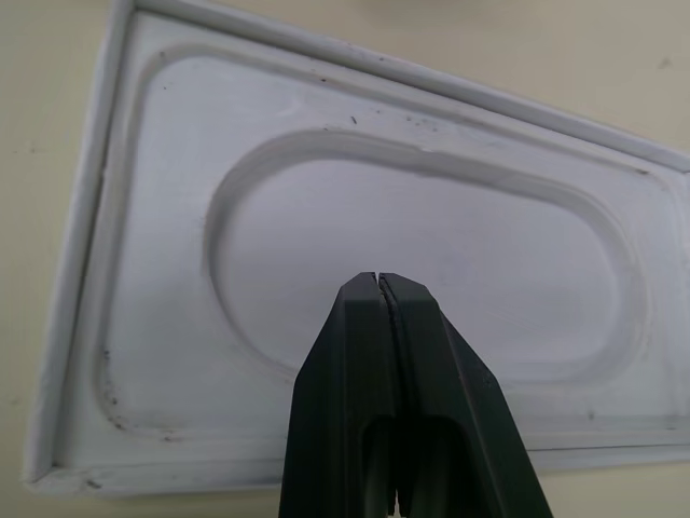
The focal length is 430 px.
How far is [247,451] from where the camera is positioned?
0.279 ft

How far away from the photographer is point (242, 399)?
0.089 m

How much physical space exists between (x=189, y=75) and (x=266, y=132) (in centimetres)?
2.3

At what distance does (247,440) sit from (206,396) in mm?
12

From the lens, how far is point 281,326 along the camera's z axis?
3.88 inches

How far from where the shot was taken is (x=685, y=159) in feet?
0.523

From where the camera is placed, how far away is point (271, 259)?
0.102m

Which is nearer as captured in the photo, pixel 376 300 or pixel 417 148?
pixel 376 300

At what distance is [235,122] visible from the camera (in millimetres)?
104

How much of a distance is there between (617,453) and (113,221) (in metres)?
0.146

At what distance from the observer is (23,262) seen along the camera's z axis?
82 mm

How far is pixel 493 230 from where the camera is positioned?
0.421 ft

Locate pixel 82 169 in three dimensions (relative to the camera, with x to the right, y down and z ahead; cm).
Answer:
(-5.3, -1.8, 8.7)

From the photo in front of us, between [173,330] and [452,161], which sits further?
[452,161]

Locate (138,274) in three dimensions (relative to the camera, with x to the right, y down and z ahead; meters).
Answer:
(-0.042, 0.003, 0.089)

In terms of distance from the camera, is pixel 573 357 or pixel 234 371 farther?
pixel 573 357

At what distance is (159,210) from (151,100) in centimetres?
2.7

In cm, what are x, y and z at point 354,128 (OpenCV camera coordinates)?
(0.4, -3.5, 11.5)

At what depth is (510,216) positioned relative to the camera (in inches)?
5.21

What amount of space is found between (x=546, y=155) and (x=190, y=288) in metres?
0.118

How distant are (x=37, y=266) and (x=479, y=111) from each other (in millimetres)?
122
